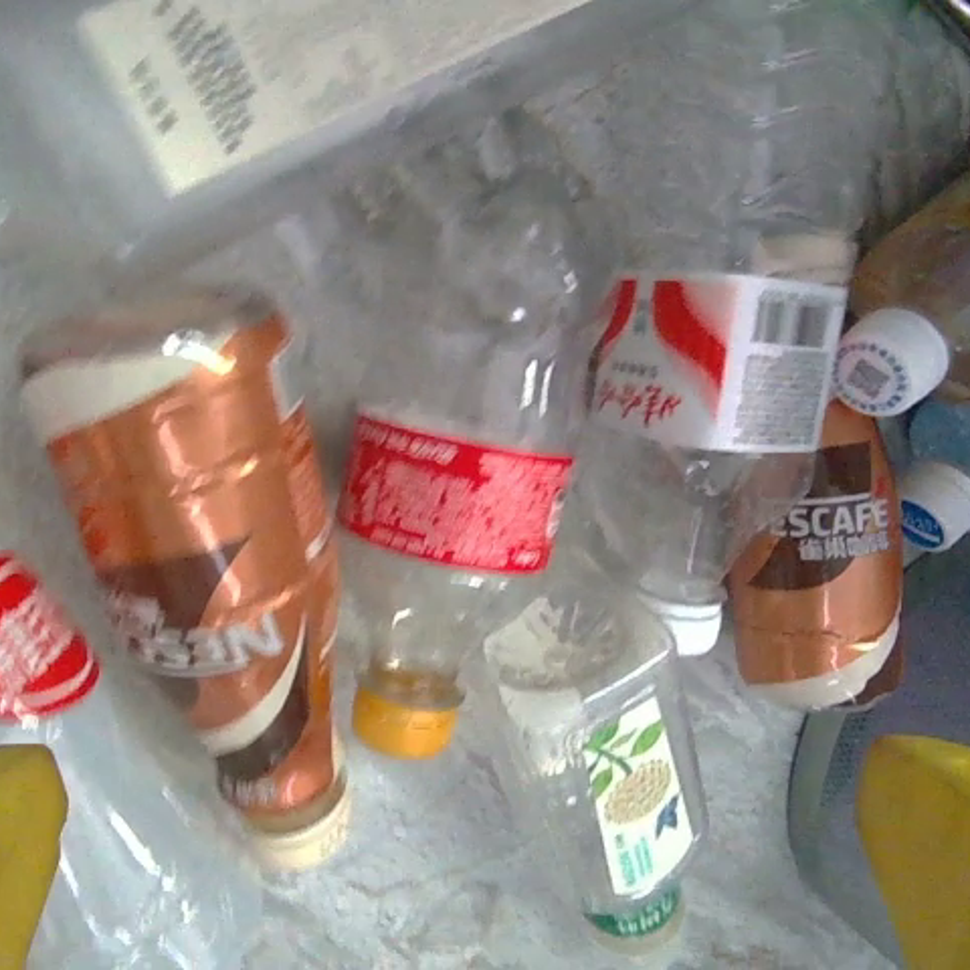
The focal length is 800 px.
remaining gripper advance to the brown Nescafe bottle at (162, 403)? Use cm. approximately 7.9 centimetres
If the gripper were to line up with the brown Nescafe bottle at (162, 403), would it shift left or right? left
